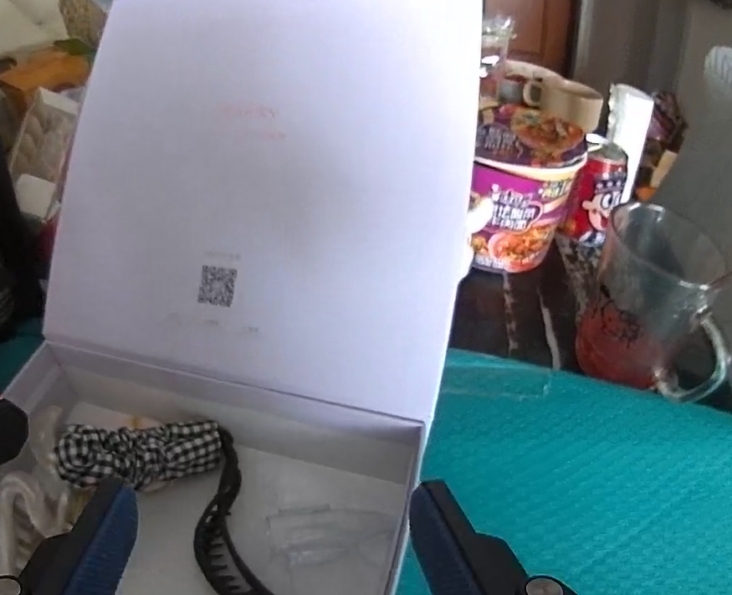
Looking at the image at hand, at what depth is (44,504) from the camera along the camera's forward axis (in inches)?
7.76

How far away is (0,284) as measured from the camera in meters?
0.301

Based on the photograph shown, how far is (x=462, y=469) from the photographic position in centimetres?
26.7

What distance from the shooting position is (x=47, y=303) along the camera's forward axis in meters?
0.256

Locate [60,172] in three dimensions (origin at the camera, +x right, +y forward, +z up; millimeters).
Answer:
(-205, 303, 92)

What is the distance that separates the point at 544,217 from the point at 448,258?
194mm

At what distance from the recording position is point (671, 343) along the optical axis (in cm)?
28.3

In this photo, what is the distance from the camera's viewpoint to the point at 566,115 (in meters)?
0.609

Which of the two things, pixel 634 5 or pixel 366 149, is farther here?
pixel 634 5

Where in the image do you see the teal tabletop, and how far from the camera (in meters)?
[618,530], 0.235 meters

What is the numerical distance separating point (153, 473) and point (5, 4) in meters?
0.545

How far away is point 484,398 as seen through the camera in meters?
0.302

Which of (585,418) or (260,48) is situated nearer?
(260,48)

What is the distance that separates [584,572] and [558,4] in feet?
12.512

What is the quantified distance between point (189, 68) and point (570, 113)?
51.9 cm

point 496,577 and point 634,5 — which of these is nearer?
point 496,577

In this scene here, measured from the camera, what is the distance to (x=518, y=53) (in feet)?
10.976

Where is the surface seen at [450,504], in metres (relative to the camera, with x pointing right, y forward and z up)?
(0.019, 0.103, -0.043)
